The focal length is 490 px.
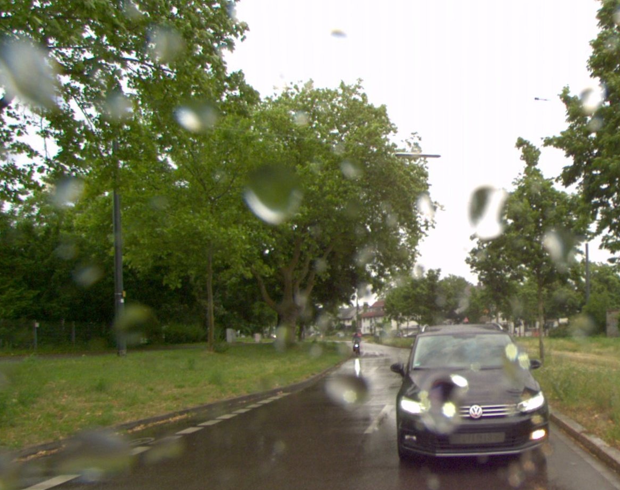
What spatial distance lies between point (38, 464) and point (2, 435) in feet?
4.14

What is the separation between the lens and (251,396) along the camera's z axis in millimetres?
12899

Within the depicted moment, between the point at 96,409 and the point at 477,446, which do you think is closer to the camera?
the point at 477,446

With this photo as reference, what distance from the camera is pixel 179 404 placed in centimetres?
1170

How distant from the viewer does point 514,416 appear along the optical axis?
4579 mm

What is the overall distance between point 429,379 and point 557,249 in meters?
8.58

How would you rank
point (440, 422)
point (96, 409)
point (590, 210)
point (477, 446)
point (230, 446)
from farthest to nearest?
point (96, 409) > point (230, 446) > point (590, 210) > point (440, 422) > point (477, 446)

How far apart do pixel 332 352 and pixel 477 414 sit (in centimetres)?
2827

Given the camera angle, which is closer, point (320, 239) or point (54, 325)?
point (54, 325)

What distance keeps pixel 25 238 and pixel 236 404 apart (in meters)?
18.8

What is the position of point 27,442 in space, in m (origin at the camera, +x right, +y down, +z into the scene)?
(-3.98, 3.00, 8.32)

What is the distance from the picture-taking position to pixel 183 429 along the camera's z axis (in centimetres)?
1048

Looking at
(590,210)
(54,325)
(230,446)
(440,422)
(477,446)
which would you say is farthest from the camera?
(54,325)

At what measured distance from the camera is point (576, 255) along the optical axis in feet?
42.7

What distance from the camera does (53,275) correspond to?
1079 inches

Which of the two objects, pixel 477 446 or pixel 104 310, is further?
pixel 104 310

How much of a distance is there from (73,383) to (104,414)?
3.65 metres

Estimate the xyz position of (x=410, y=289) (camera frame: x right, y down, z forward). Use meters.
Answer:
(9.79, 4.05, 46.21)

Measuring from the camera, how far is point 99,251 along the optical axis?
1300 inches

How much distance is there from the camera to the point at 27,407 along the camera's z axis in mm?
9952

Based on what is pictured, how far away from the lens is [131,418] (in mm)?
10208

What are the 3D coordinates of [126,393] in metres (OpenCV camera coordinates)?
(-3.95, 3.46, 12.35)

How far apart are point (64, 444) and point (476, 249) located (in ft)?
54.8
